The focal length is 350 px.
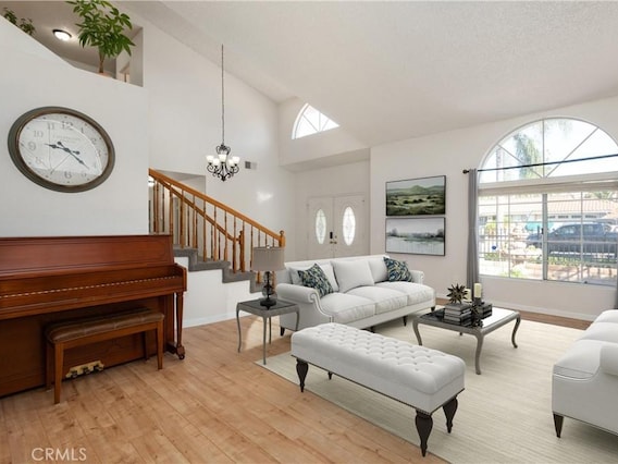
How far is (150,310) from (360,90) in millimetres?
4519

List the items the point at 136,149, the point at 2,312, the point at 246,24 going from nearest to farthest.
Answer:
1. the point at 2,312
2. the point at 136,149
3. the point at 246,24

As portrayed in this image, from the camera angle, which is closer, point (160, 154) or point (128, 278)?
point (128, 278)

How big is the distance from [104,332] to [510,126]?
19.8ft

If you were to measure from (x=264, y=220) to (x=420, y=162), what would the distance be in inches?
157

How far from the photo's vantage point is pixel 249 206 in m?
8.30

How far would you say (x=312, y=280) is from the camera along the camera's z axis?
407 centimetres

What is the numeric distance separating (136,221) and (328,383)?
262cm

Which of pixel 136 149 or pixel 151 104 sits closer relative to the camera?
pixel 136 149

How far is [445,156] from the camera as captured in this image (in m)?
6.17

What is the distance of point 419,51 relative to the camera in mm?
4580

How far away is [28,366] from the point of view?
2.92 m

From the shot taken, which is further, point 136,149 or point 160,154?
point 160,154

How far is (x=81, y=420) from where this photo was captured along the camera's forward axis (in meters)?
2.42

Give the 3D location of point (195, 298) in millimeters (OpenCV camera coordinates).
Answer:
(-1522, 899, 4768)

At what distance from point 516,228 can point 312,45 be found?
13.8 ft

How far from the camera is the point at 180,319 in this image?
356 cm

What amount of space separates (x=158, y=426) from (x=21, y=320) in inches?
60.6

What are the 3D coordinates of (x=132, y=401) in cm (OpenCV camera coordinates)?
(-133, 127, 269)

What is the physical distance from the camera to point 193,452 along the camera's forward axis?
207 cm

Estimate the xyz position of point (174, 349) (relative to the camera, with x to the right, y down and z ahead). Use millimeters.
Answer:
(-1351, 1180, 3587)

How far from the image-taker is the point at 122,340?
3.38 m

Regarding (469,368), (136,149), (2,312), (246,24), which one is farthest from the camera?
(246,24)
